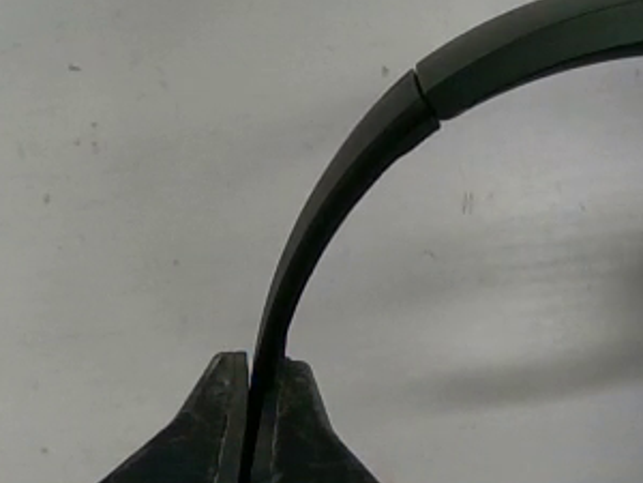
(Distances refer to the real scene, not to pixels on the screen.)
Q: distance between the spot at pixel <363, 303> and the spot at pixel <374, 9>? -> roughly 0.088 meters
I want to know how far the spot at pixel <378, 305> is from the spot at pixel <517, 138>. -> Just about 0.065 meters.
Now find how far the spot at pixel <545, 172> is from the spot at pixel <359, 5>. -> About 0.071 meters apart.
